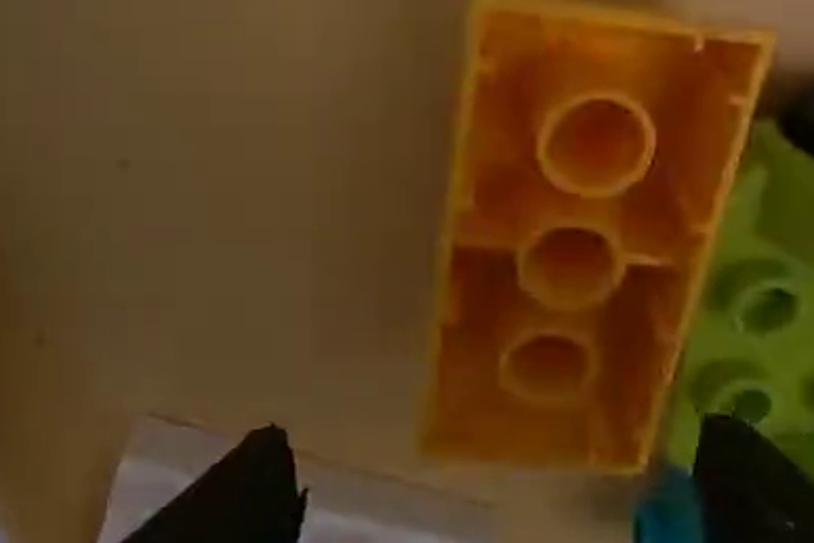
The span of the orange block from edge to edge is 3.0 centimeters.
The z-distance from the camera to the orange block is 9.5 centimeters.
